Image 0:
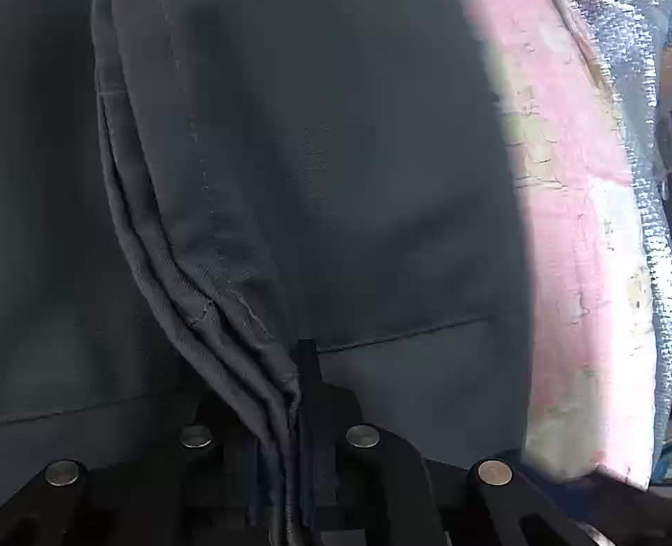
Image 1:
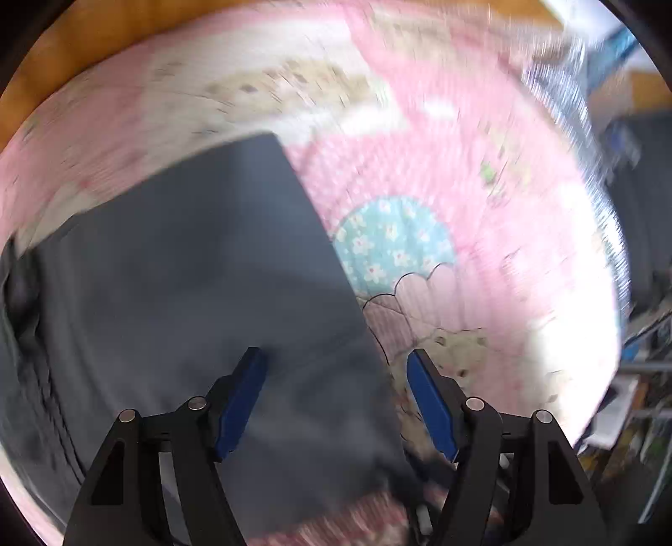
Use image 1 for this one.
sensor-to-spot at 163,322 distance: 0.112 m
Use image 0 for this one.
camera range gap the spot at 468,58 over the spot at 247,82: 0.063 m
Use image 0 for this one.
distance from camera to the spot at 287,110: 0.135 m
